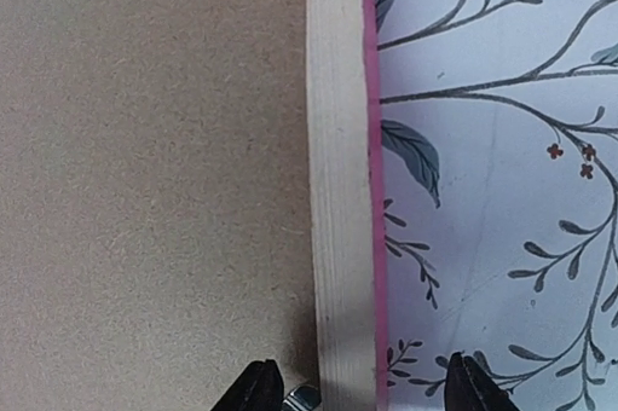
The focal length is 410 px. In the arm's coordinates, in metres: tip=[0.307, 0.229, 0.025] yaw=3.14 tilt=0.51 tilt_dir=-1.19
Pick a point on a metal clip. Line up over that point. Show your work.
Metal clip: at (302, 399)
Going straight down, the gripper lands at: (368, 361)
Offset right in the image ≈ -0.020 m
Offset up in the image ≈ -0.014 m
Image right, in the arm's axes = (cos(yaw), sin(yaw)) = (cos(3.14), sin(3.14)) = (-1.000, 0.002)
Image up, in the arm's axes = (-sin(yaw), cos(yaw)) = (-0.002, -1.000)
Move = offset right × image right + offset up × image up = -0.020 × (-1.000, 0.002) + (-0.014) × (-0.002, -1.000) = (0.020, 0.014) m
Target = tip + move = (0.307, 0.229) + (0.020, 0.014) = (0.327, 0.243) m
Distance to move = √(0.020² + 0.014²) = 0.024 m
Already lined up (within 0.02 m)? 0.024 ≥ 0.02, so no
